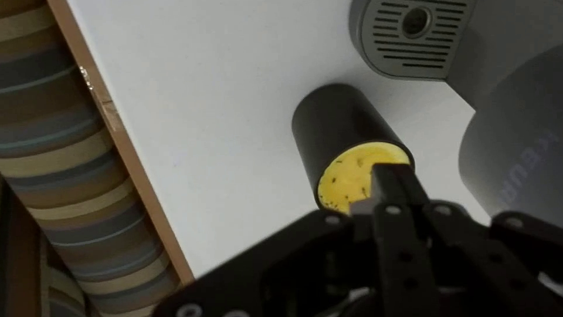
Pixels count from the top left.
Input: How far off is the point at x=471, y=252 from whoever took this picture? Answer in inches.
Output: Roughly 3.8 in.
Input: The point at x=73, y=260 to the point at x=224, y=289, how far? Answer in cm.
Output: 54.3 cm or so.
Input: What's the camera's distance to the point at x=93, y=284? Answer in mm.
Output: It's roughly 594 mm from the lens.
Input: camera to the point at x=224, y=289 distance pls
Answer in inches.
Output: 3.7 in.
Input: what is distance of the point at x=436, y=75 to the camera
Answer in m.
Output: The depth is 0.400 m.
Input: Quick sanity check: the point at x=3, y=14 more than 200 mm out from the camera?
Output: yes
